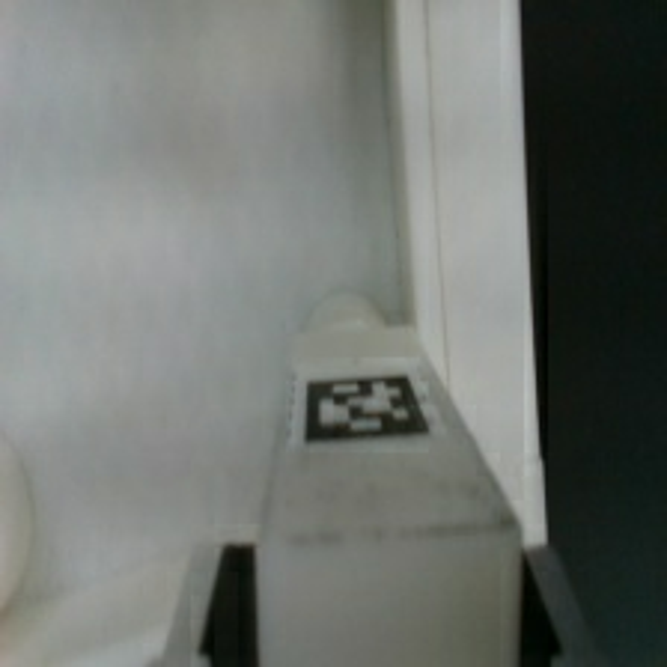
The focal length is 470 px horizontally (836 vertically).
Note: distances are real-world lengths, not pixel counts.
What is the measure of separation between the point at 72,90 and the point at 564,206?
0.15 meters

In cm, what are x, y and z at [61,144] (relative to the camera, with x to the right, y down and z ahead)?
(-8.3, -3.1, 14.2)

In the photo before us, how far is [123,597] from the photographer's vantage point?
0.15 metres

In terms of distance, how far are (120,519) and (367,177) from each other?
0.10 meters

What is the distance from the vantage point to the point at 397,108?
11.3 centimetres

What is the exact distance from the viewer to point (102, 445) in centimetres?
15.3

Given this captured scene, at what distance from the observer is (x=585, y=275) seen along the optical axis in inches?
5.51

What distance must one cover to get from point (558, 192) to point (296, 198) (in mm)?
77

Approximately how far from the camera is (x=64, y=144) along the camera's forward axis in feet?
0.47

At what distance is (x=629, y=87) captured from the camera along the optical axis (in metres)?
0.13

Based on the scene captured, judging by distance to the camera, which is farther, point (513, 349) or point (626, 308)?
point (626, 308)

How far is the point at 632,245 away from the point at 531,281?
0.097ft

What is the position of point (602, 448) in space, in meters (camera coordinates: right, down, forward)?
(0.082, 0.021, 0.146)

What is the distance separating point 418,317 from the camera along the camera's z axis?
0.379ft

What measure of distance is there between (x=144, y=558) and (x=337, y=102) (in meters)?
0.10

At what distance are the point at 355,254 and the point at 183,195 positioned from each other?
5.3cm

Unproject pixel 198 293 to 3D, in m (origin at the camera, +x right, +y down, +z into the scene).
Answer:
(-0.043, -0.006, 0.145)

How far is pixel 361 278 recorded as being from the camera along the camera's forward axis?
14.2 cm

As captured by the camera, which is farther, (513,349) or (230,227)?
(230,227)

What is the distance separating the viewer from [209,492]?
0.15m
